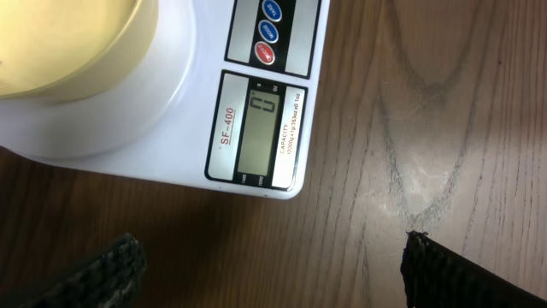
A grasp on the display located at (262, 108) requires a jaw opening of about 18 millimetres.
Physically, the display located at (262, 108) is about 52 millimetres in length.
